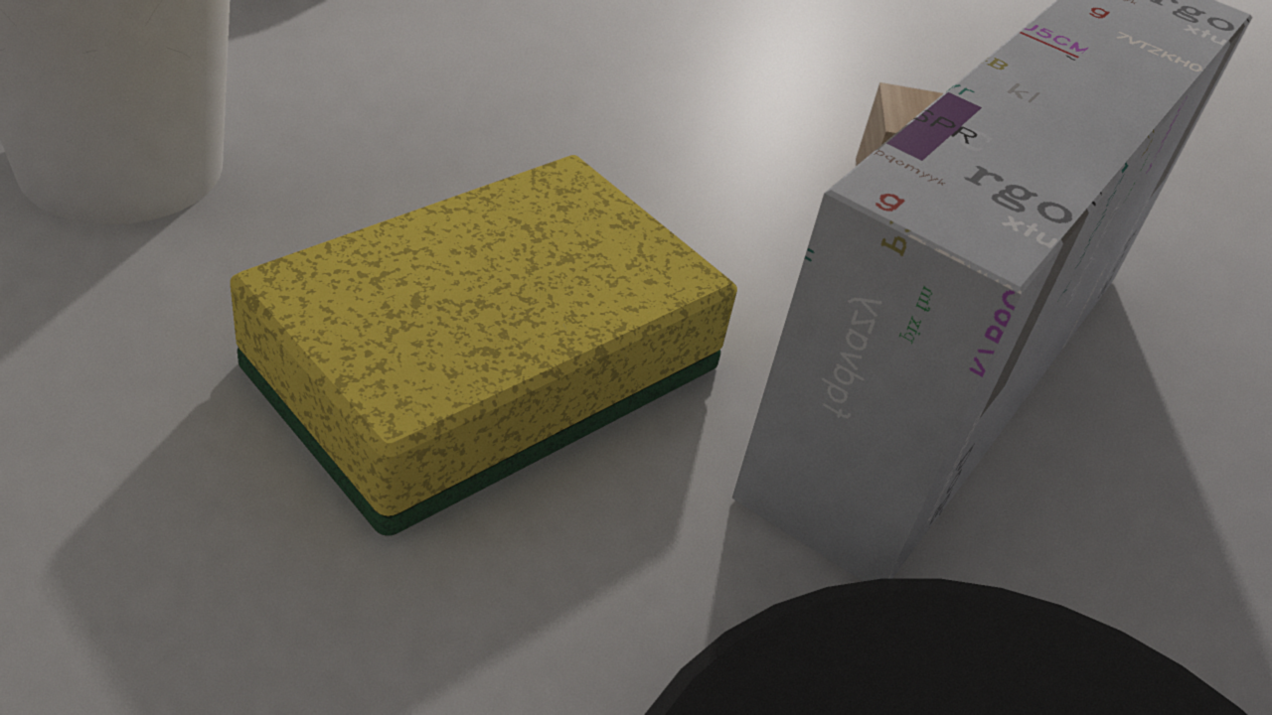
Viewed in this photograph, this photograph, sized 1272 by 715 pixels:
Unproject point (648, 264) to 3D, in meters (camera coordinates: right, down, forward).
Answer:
(0.003, -0.023, 0.310)

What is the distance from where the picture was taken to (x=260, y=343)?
284 mm

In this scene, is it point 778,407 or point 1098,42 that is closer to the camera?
point 778,407

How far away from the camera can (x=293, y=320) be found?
10.89 inches

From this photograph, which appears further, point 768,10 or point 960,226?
point 768,10

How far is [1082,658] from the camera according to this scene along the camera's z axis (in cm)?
25.1

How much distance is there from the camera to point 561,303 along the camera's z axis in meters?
0.29

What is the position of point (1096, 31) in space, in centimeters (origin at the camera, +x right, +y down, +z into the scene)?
(11.3, -8.0, 30.1)

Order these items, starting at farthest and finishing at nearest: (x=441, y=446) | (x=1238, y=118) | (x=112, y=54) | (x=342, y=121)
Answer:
(x=1238, y=118) → (x=342, y=121) → (x=112, y=54) → (x=441, y=446)

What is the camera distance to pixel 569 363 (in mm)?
280

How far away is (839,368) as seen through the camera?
0.25 metres

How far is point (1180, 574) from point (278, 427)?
22.0cm

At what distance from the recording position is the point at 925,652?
25.1 centimetres

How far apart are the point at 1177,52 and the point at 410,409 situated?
0.664ft

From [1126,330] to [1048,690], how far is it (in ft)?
0.50

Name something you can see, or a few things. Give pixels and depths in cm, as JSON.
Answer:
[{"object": "sponge", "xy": [476, 335], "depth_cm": 28.2}]

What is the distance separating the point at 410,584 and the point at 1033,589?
0.14 m

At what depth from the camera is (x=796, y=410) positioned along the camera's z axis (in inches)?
10.52
